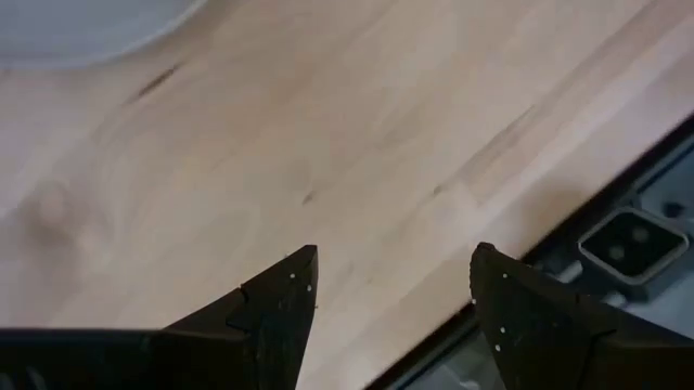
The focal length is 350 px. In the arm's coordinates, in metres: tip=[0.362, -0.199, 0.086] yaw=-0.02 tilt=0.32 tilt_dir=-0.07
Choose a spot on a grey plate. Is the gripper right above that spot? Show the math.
Grey plate: at (59, 33)
Going straight down, the gripper lands at: (317, 179)
Error right in the picture ≈ -0.097 m
Error up in the picture ≈ 0.070 m
Picture right, in the arm's axes = (cos(yaw), sin(yaw)) = (cos(-0.02), sin(-0.02)) = (1.000, -0.020)
Picture up, in the arm's axes = (-sin(yaw), cos(yaw)) = (0.020, 1.000)
Move = error right · picture right + error up · picture up = -0.097 · (1.000, -0.020) + 0.070 · (0.020, 1.000) = (-0.096, 0.072) m
Goal = tip + move = (0.362, -0.199) + (-0.096, 0.072) = (0.266, -0.127) m
Distance to move = √((-0.096)² + 0.072²) = 0.120 m
Lined up (within 0.02 m)? 0.120 ≥ 0.02, so no
